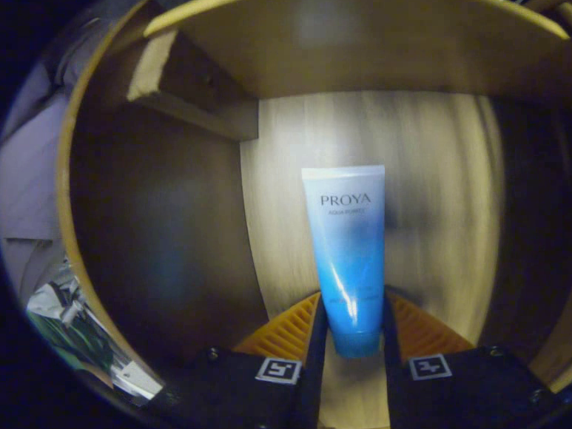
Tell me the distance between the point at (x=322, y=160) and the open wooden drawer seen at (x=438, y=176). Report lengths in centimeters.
Just about 7.1 centimeters.
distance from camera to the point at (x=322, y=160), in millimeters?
I'd estimate 137 millimeters.
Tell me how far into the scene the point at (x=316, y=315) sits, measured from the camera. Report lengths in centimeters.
About 11.1 centimeters.
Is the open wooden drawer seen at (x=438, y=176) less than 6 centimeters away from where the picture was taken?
no
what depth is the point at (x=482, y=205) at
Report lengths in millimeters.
It's about 115 millimeters away.
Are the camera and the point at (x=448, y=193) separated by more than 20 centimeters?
no
